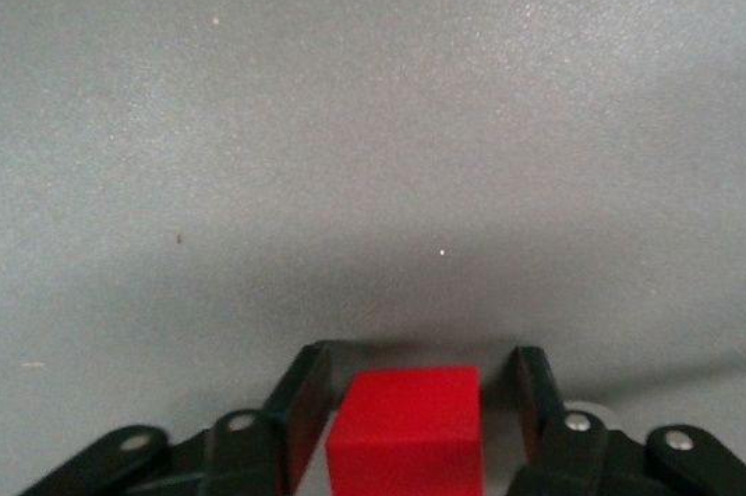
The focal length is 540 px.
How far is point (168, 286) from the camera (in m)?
0.152
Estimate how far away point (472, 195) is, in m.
0.147
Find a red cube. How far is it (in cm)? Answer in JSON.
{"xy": [406, 432], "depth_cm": 11.7}
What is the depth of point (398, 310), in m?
0.150
